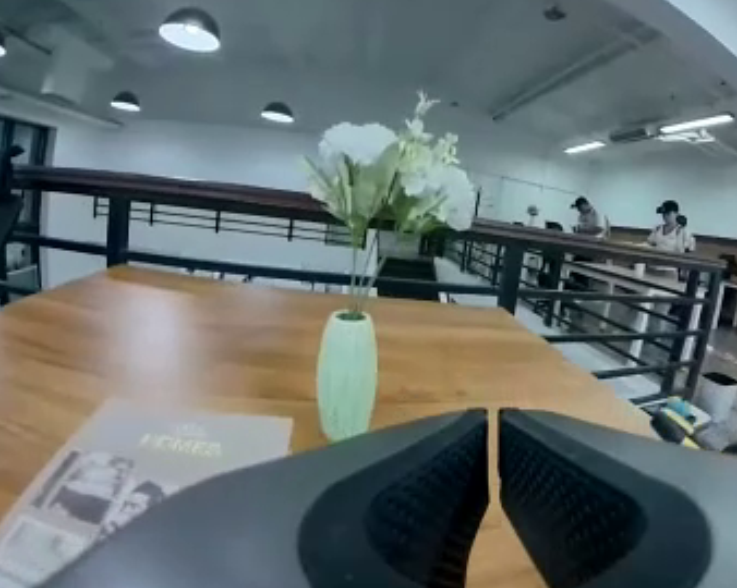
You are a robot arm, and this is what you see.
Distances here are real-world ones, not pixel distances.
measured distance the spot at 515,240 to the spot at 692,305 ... 1.28 m
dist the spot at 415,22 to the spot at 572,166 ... 3.93 m
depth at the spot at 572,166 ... 5.15 m
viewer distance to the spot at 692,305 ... 1.21 m
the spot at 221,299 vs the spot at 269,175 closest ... the spot at 221,299
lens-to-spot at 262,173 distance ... 6.65 m
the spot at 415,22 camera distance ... 3.57 m
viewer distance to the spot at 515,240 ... 1.01 m
